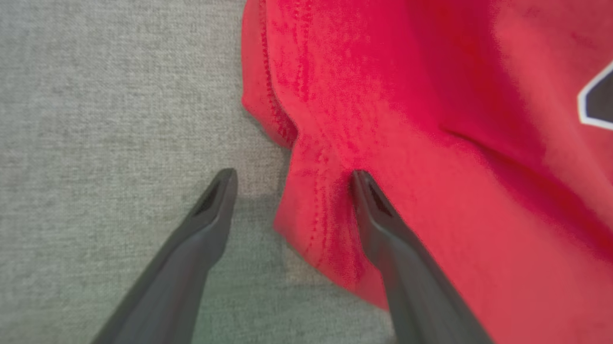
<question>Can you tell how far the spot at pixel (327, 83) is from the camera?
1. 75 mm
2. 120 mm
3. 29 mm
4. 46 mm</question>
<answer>2</answer>
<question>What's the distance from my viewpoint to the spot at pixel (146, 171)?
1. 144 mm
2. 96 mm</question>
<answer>2</answer>
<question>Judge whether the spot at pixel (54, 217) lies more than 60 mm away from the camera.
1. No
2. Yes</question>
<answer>2</answer>
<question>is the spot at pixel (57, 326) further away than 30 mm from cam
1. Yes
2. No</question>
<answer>1</answer>
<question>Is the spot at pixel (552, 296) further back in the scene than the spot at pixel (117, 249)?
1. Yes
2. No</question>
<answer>1</answer>
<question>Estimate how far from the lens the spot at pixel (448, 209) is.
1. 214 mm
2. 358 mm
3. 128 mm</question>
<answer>3</answer>
